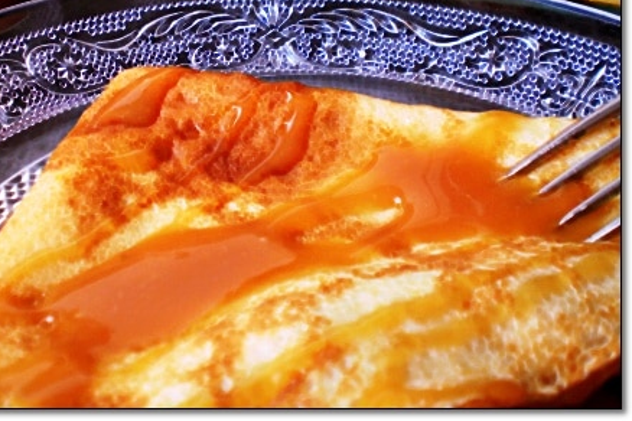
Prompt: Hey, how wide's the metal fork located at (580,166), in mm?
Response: 25 mm

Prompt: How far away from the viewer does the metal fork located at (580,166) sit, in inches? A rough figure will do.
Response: 11 in

